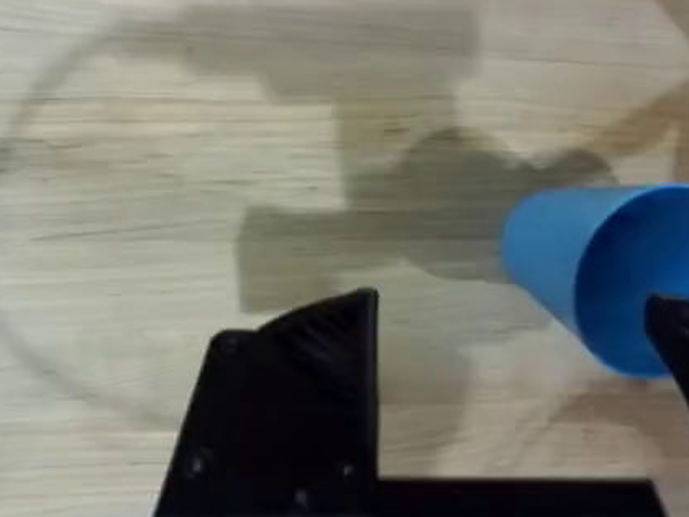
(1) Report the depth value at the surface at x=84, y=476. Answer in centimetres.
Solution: 31.3 cm
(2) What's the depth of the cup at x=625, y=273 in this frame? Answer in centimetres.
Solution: 27.9 cm
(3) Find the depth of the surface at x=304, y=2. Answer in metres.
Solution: 0.282 m
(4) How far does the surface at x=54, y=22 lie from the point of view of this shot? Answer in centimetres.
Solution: 27.2 cm
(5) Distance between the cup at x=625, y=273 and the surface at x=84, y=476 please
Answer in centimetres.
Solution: 29.0 cm
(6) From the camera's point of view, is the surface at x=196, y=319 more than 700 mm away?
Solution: no
